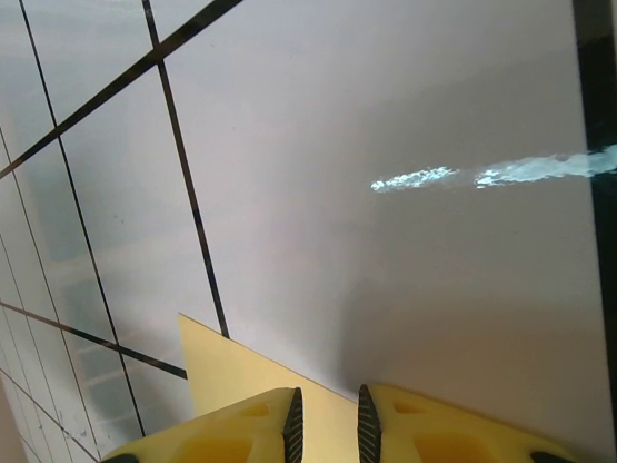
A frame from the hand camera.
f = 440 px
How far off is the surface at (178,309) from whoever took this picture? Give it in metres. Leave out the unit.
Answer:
0.148
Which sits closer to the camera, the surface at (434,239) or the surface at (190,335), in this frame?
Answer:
surface at (434,239)
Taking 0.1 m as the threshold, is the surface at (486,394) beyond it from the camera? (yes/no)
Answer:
no
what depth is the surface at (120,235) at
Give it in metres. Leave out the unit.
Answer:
0.169
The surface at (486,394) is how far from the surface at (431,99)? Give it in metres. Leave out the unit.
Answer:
0.049
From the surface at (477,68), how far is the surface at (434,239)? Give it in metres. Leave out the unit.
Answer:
0.027
